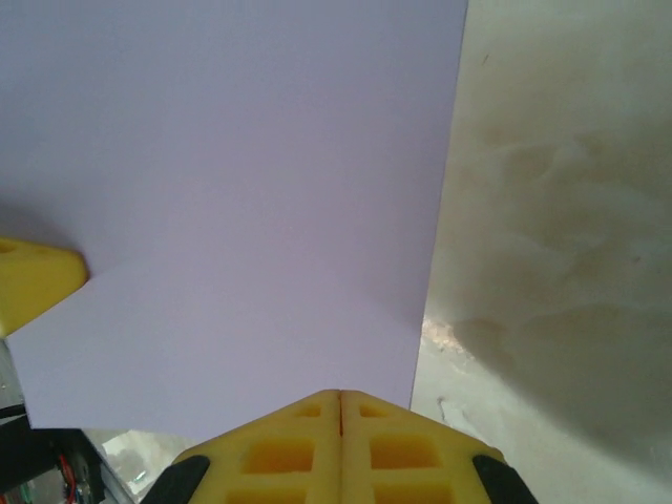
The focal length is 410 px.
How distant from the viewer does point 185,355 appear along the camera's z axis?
0.176 m

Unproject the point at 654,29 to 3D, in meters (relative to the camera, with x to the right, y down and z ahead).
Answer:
(0.053, -0.038, 0.068)

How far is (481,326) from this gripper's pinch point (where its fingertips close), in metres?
0.040

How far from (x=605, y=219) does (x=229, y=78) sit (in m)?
0.115

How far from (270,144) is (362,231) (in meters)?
0.043

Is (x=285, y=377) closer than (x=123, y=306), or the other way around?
(x=285, y=377)

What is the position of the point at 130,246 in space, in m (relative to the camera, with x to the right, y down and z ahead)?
(-0.084, -0.004, 0.169)

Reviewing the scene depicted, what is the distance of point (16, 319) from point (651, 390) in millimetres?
205

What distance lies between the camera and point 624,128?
73 mm

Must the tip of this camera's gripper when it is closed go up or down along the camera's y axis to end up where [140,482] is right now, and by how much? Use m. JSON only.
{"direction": "down", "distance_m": 0.132}

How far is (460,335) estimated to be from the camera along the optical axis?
10.4 cm

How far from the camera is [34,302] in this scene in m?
0.165

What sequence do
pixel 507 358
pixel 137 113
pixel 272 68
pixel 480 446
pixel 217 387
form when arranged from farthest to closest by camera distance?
pixel 217 387
pixel 137 113
pixel 272 68
pixel 507 358
pixel 480 446

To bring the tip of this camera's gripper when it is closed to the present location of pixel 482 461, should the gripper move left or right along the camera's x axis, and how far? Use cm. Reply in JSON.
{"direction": "right", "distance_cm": 2.2}

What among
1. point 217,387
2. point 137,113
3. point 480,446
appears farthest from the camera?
point 217,387

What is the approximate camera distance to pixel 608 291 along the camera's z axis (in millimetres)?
80

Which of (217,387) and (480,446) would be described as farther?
(217,387)

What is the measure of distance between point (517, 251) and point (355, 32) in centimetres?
6.7

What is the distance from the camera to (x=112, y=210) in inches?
6.54

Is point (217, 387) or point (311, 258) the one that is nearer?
point (311, 258)

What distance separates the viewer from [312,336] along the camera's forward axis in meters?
0.140

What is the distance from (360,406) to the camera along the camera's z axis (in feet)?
0.268

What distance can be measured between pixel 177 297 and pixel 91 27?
10.4 cm

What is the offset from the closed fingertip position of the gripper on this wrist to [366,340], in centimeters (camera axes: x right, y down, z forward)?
(0.9, -1.0, 3.1)

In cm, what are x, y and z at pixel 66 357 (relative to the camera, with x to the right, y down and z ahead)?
(-12.7, 4.8, 19.3)

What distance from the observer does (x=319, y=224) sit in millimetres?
127

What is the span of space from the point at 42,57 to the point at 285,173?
0.359 ft
